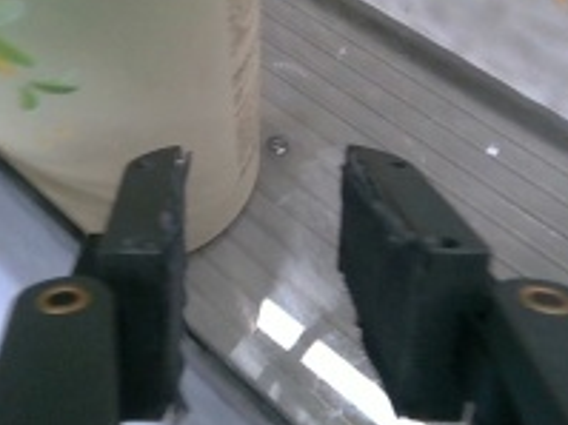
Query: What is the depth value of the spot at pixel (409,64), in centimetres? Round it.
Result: 24 centimetres
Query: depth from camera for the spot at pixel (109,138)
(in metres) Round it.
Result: 0.12 metres
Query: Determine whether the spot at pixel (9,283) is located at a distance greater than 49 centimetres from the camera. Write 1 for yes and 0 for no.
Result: 0
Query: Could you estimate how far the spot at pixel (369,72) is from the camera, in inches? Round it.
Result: 9 inches
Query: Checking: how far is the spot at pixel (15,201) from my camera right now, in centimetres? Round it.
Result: 21 centimetres
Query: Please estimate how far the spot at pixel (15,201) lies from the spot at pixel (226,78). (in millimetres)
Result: 120 millimetres
